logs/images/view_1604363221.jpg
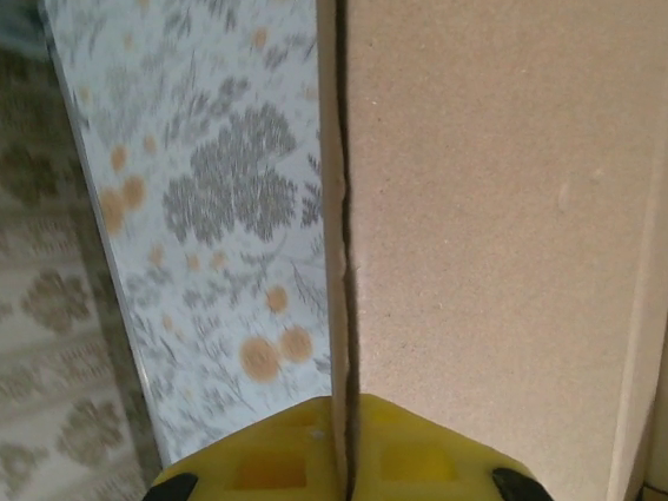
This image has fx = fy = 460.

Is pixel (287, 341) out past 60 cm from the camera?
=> No.
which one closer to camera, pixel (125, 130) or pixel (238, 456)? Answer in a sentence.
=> The closer one is pixel (238, 456).
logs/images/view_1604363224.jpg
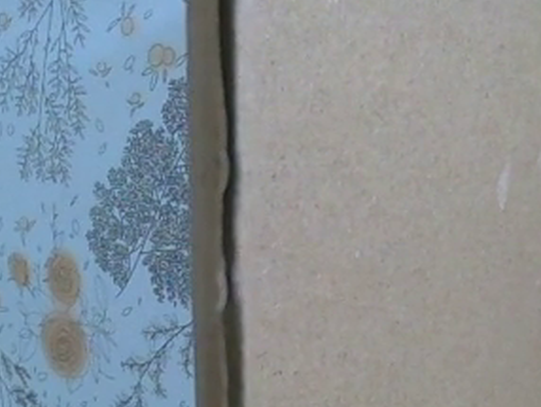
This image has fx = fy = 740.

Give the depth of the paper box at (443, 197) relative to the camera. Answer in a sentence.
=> The depth is 15.7 cm.
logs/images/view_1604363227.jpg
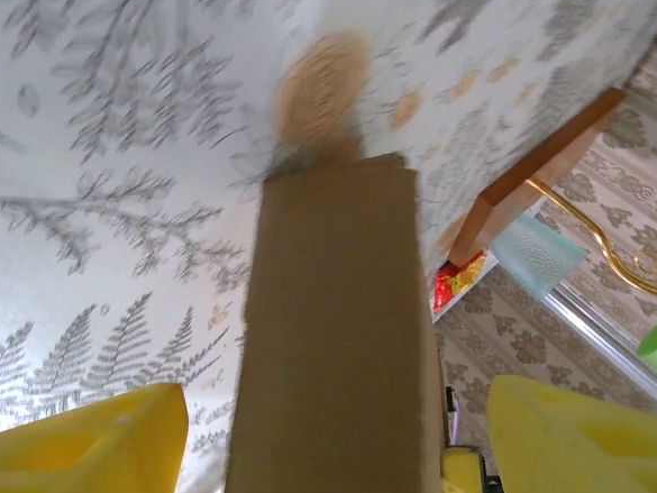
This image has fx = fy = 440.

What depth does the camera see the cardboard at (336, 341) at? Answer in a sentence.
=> That's 12.1 cm.
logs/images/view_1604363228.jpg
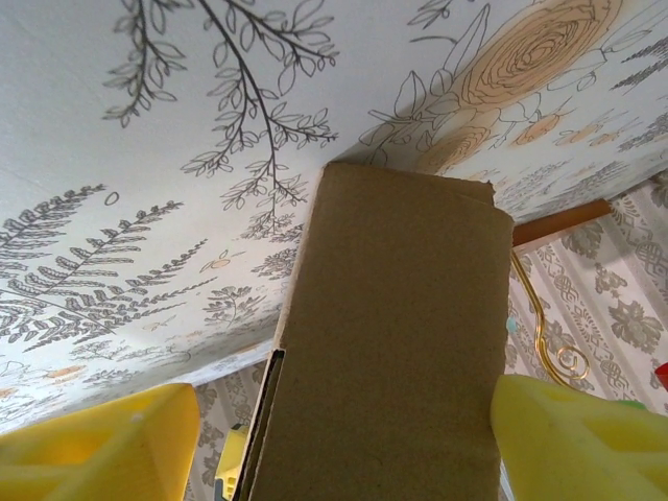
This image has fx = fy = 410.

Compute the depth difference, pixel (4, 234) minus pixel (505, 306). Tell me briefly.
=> Approximately -2.2 cm.
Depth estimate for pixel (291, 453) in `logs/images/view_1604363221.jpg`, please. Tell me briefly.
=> Close to 7.1 cm.
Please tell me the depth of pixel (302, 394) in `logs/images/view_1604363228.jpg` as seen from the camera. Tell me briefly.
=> Close to 8.9 cm.
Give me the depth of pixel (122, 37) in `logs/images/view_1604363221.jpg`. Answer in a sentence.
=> The depth is 42.8 cm.
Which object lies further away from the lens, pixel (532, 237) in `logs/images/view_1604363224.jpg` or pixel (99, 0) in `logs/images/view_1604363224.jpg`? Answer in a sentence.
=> Pixel (99, 0) in `logs/images/view_1604363224.jpg` is the farther one.
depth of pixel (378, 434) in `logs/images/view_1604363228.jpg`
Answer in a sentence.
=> The depth is 9.0 cm.
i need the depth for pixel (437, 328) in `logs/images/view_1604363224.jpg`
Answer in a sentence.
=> Pixel (437, 328) in `logs/images/view_1604363224.jpg` sits about 16.0 cm away.
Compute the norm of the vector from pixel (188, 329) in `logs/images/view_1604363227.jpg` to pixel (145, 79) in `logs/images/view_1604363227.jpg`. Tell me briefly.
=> approx 12.4 cm
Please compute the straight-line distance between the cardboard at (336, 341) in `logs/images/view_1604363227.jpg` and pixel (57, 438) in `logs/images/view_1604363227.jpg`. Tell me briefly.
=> Estimated: 6.8 cm.
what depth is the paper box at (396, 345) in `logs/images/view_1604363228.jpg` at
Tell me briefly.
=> Close to 9.5 cm.
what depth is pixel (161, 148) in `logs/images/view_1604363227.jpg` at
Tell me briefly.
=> About 11.4 cm from the camera.
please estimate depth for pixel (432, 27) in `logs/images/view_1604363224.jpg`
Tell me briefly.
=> 14.7 cm, roughly.
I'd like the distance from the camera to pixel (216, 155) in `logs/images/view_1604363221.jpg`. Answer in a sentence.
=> Pixel (216, 155) in `logs/images/view_1604363221.jpg` sits about 38.7 cm away.
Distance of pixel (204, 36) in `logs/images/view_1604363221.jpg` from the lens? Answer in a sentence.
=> That's 38.3 cm.
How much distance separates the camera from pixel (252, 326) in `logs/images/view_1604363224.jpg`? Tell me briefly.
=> 11.8 cm.
